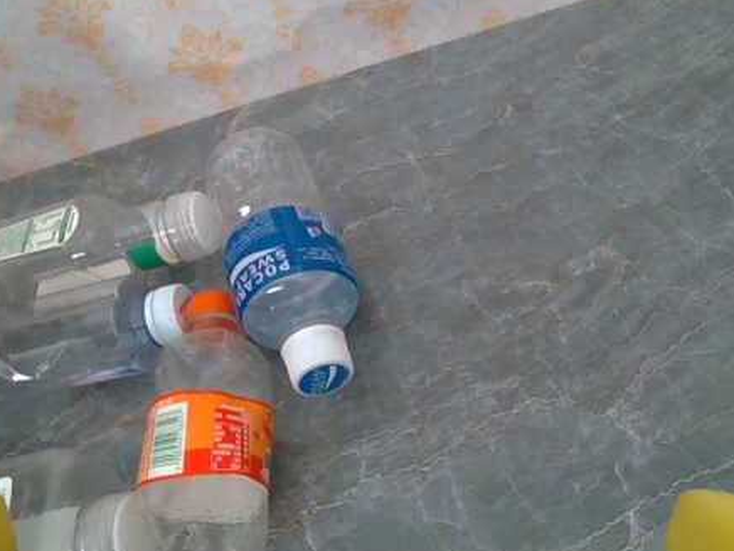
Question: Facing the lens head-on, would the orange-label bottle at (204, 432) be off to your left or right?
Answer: right

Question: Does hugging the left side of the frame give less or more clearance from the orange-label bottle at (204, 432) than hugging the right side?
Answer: less

